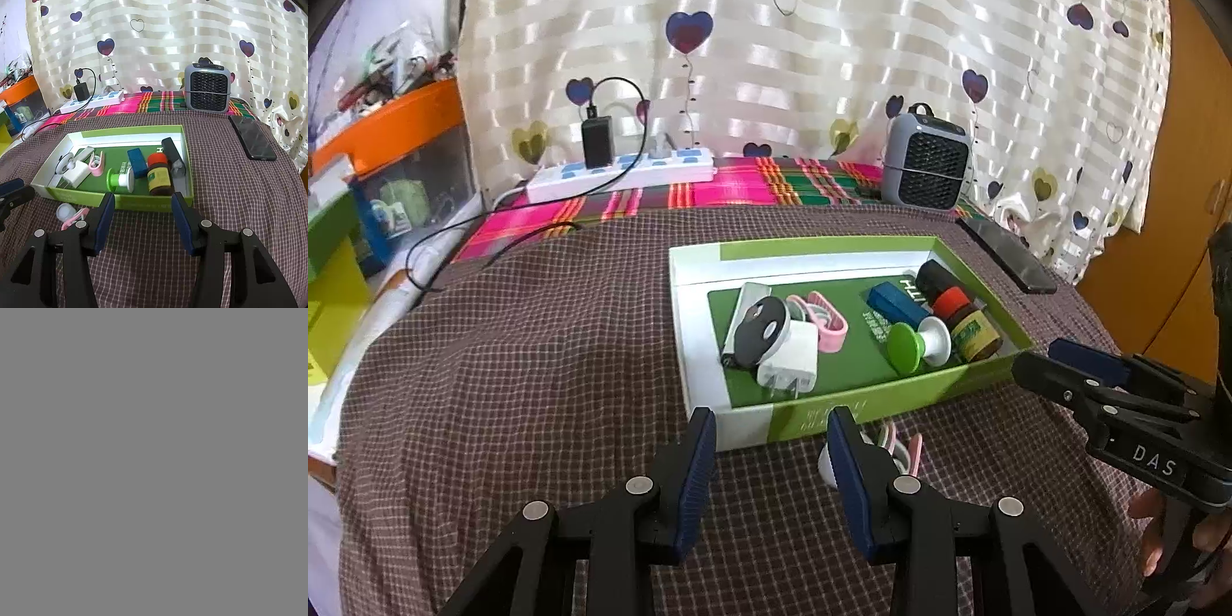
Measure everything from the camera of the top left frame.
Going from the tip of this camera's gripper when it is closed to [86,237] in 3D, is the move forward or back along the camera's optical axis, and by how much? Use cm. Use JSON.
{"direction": "back", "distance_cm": 6.5}

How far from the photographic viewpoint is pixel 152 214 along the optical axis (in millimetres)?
169

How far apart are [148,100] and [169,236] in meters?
0.410

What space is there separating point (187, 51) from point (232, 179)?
1.371ft

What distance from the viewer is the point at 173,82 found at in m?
0.483

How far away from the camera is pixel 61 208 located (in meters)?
0.160

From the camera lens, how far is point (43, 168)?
19.9 cm

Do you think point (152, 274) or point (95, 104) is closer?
point (152, 274)

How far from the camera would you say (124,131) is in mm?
266

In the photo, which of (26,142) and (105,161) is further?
(26,142)

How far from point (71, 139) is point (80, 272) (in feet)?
0.982

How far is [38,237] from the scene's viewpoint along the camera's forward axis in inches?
1.97

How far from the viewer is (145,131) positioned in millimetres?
263

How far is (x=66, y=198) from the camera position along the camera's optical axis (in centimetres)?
17.3

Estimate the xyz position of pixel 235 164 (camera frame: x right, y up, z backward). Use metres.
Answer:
(0.141, -0.017, -0.223)

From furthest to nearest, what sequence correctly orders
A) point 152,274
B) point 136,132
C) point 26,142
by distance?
point 26,142
point 136,132
point 152,274

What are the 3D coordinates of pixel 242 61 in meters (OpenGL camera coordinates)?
(0.321, 0.327, -0.365)

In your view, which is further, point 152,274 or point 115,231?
point 115,231

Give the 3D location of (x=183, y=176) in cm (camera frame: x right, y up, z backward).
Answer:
(4.3, -3.2, -20.6)

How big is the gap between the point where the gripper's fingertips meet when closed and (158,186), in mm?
38

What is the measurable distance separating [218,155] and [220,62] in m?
0.369

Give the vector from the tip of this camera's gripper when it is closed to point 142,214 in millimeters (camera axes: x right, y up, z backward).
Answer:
(-4, -34, -42)

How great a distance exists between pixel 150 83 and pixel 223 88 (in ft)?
0.932

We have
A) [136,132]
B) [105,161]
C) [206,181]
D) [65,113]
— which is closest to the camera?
[206,181]

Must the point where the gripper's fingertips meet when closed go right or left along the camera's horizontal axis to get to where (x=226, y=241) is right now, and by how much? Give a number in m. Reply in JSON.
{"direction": "right", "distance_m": 0.051}

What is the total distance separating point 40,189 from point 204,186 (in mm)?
248

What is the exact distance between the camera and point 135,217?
167 millimetres
